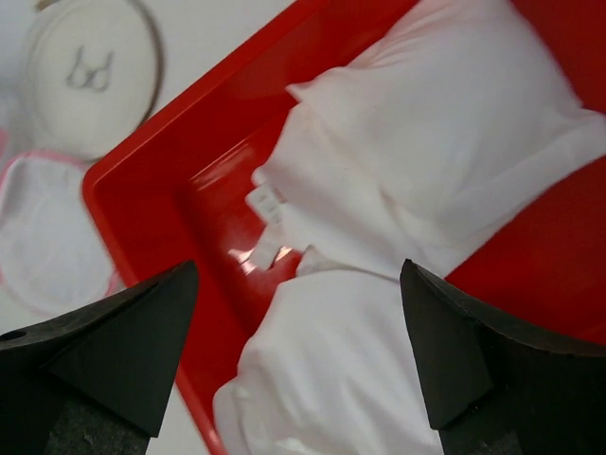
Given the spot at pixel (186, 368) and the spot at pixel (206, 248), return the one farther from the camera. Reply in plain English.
Between the spot at pixel (186, 368) and the spot at pixel (206, 248), the greater distance from the camera belongs to the spot at pixel (206, 248).

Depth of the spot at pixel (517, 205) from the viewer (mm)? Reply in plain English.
By my estimate, the spot at pixel (517, 205) is 242 mm from the camera.

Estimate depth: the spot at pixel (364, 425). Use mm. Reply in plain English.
In camera coordinates, the spot at pixel (364, 425) has a depth of 227 mm.

